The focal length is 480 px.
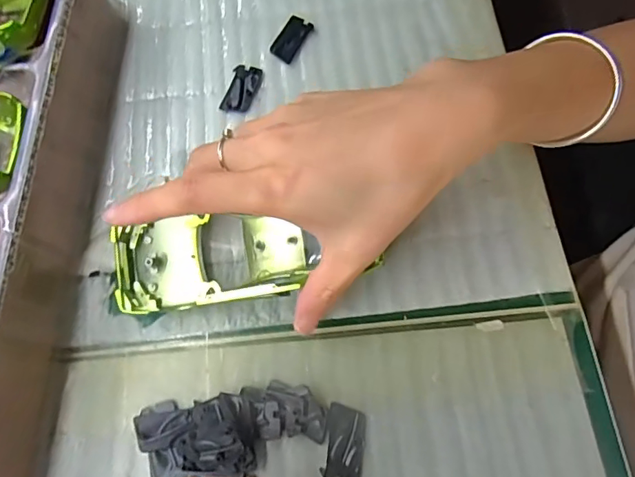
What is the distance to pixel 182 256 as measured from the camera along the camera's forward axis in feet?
0.84

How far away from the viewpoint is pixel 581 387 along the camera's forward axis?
0.24 metres

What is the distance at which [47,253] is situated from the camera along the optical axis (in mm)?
237

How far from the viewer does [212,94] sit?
0.29 metres

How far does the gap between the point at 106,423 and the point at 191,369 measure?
47 mm

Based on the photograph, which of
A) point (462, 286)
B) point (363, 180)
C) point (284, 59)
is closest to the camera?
point (363, 180)

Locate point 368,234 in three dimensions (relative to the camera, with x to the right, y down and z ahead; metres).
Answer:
(0.021, -0.002, 0.205)

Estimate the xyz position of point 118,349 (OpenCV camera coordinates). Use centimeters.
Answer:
(-10.4, 5.7, 25.3)

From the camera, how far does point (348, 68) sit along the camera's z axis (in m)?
0.30

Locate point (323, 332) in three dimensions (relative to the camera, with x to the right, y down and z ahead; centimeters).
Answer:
(0.3, 4.8, 25.3)

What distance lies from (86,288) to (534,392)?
23.4 centimetres

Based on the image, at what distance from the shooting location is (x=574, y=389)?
0.792ft

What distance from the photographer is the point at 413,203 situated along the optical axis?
0.20m

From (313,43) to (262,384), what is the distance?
0.674ft

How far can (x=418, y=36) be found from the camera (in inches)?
11.80

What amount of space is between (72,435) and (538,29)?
91.8 centimetres

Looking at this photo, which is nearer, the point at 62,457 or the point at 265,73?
the point at 62,457

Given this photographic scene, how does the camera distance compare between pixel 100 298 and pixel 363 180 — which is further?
pixel 100 298

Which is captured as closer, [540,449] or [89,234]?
[540,449]

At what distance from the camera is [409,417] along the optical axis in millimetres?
239

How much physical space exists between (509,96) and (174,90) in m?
0.20

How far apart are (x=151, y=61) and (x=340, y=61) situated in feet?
0.40

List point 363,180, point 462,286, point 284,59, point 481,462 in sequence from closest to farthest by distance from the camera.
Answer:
point 363,180
point 481,462
point 462,286
point 284,59
